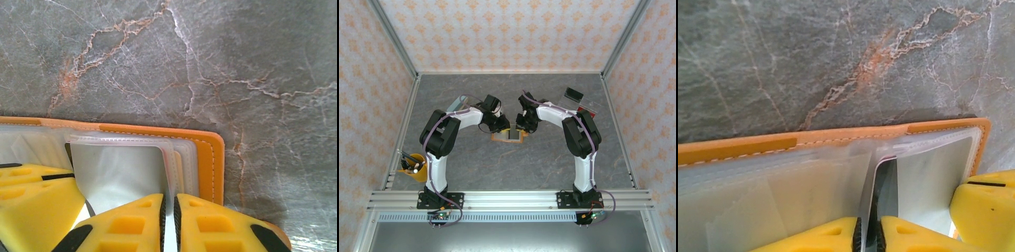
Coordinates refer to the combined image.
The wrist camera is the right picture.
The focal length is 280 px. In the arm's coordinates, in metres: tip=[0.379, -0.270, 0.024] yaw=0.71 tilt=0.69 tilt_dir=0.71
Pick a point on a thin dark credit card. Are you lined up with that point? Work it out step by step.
Thin dark credit card: at (887, 184)
Going straight down, the gripper lands at: (868, 228)
Offset right in the image ≈ 0.010 m
Offset up in the image ≈ 0.014 m
Image right, in the arm's axes = (cos(yaw), sin(yaw)) = (cos(0.71), sin(0.71)) = (0.758, 0.652)
Image up, in the arm's axes = (-sin(yaw), cos(yaw)) = (-0.652, 0.758)
Move = offset right × image right + offset up × image up = 0.010 × (0.758, 0.652) + 0.014 × (-0.652, 0.758) = (-0.002, 0.017) m
Target = tip + move = (0.379, -0.270) + (-0.002, 0.017) = (0.377, -0.253) m
Length of the move = √((-0.002)² + 0.017²) = 0.017 m
Lined up (within 0.02 m)? 0.017 < 0.02, so yes
